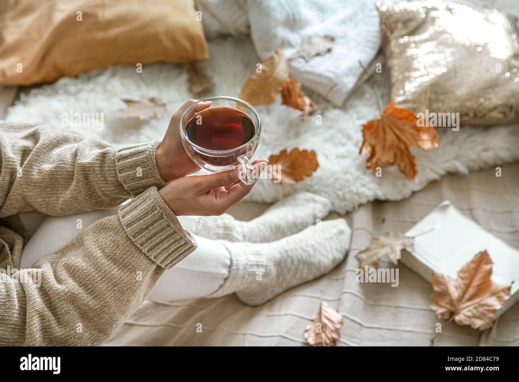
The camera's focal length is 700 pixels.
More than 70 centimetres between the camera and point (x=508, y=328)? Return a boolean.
True
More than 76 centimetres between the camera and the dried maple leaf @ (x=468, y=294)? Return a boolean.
True
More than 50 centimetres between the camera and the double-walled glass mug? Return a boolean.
True
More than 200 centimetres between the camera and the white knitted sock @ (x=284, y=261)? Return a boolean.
False
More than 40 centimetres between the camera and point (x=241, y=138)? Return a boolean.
True
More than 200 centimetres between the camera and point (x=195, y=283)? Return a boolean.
False
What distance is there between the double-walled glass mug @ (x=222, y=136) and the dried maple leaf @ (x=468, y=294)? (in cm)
50.2
